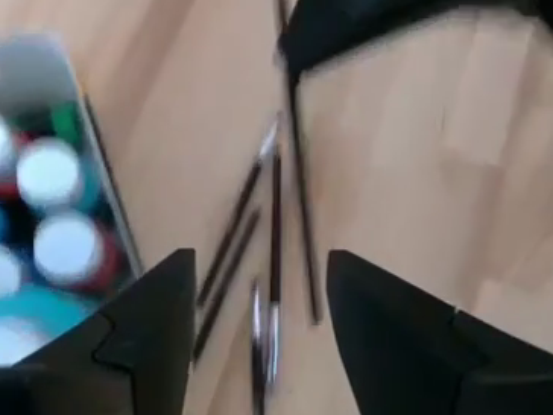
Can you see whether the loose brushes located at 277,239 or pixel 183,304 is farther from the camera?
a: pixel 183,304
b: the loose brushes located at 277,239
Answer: b
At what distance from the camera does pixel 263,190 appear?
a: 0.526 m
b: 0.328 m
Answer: b
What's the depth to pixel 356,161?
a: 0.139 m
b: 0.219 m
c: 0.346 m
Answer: c
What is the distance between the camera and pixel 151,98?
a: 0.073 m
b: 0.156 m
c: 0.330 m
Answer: c
